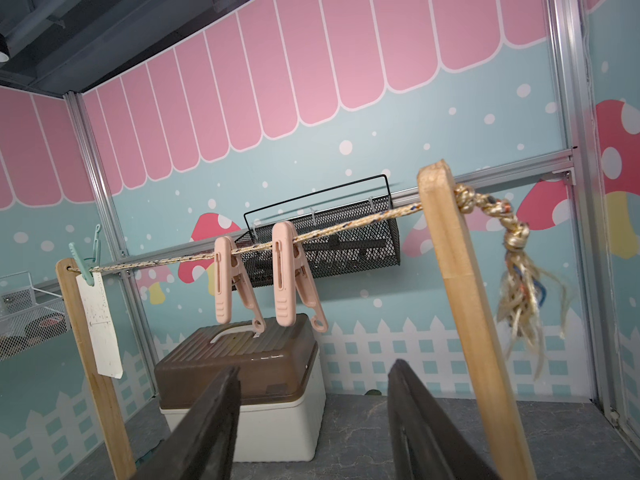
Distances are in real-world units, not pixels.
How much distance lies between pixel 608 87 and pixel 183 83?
0.88 meters

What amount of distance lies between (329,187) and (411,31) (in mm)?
336

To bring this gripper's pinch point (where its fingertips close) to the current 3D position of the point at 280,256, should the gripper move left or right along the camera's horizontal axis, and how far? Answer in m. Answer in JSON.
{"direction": "left", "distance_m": 0.022}

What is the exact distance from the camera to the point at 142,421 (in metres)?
0.76

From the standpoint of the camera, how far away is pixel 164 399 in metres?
0.56

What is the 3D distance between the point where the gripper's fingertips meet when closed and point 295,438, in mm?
528

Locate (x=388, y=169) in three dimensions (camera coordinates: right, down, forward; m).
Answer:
(0.152, -0.147, 0.601)

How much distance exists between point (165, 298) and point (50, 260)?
1.019 ft

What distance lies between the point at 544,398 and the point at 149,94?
1.19m

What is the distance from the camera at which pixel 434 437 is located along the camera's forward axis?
0.210 ft

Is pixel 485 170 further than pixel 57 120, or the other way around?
pixel 57 120

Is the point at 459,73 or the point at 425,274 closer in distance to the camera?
the point at 459,73

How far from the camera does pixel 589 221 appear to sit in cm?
48.9

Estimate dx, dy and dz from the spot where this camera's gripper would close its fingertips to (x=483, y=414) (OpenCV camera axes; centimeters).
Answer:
(7.3, 2.2, 2.3)

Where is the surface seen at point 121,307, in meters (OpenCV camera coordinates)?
(-0.659, 0.205, 0.869)

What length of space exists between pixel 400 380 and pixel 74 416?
1025 mm

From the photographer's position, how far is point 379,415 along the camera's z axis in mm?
605

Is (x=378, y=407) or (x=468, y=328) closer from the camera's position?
(x=468, y=328)

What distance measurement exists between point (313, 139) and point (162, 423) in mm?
810

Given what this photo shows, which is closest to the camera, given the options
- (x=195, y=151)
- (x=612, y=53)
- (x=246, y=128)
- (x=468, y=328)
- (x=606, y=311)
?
(x=468, y=328)

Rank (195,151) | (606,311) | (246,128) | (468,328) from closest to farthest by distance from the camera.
(468,328), (606,311), (246,128), (195,151)

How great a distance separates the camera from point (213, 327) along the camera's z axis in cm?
68.7

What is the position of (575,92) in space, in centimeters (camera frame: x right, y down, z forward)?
(42.5, -23.0, 45.6)

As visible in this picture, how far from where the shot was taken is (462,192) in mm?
125

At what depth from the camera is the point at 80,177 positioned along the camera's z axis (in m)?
0.81

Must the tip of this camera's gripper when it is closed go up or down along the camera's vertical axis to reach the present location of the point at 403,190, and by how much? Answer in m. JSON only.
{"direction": "up", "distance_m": 0.146}

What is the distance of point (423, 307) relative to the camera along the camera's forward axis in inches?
25.09
